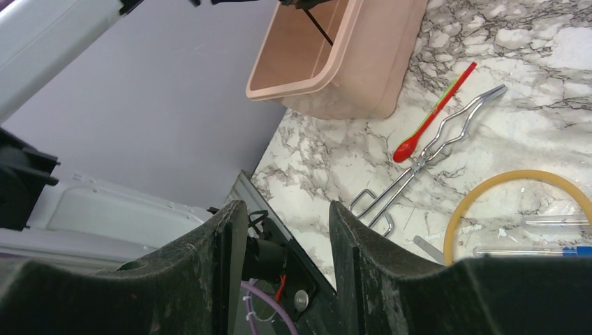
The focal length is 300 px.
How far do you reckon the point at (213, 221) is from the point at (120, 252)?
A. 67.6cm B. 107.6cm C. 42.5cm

A

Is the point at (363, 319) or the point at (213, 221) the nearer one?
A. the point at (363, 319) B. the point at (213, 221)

A

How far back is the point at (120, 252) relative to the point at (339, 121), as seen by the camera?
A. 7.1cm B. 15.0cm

B

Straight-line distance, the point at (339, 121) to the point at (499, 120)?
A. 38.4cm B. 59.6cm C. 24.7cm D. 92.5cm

C

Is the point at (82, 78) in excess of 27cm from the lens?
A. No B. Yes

B

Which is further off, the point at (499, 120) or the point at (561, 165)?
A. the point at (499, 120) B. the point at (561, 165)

A

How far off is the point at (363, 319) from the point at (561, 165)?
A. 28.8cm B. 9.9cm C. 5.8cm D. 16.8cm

A

